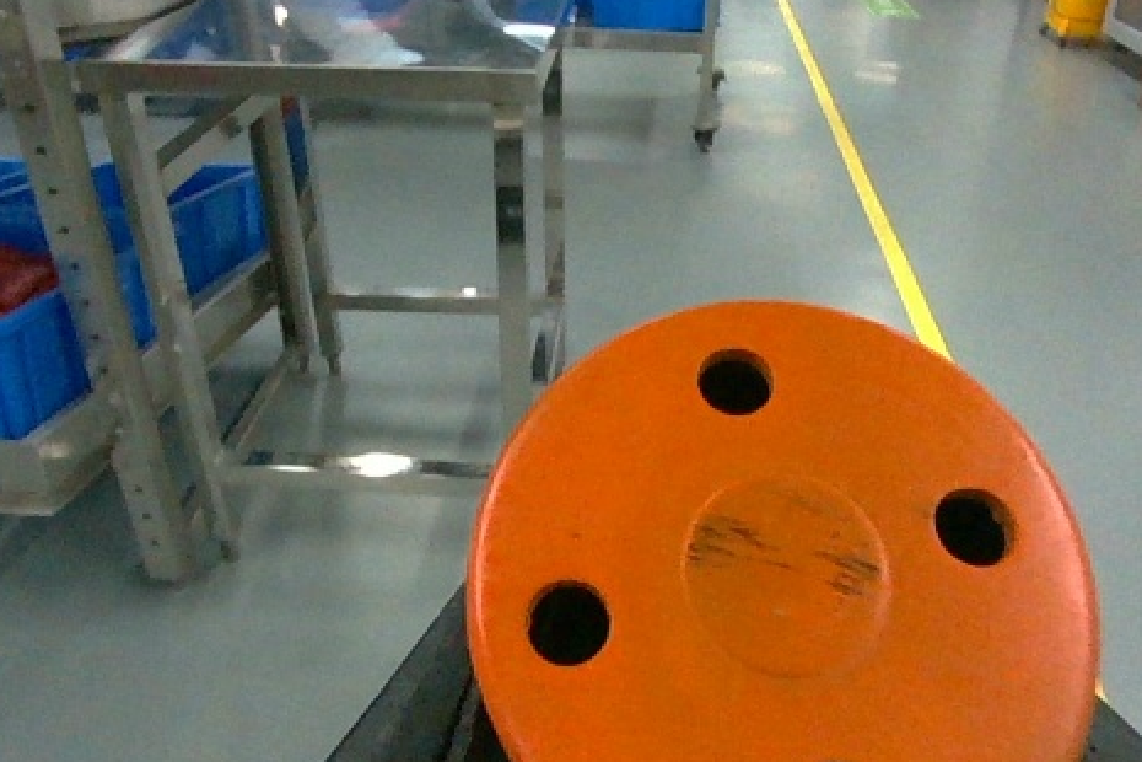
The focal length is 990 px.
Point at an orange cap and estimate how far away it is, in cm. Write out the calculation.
Position in the image: (782, 573)
Edges: (470, 616), (1094, 616)
Span in the image = 1094 - 470 = 624 px
Actual span: about 4.3 cm
Distance = focal length * actual span / span in the image = 990 * 4.3 / 624 = 6.8 cm
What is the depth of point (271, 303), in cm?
195.4
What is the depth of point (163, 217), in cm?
126.7
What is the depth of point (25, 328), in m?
1.199
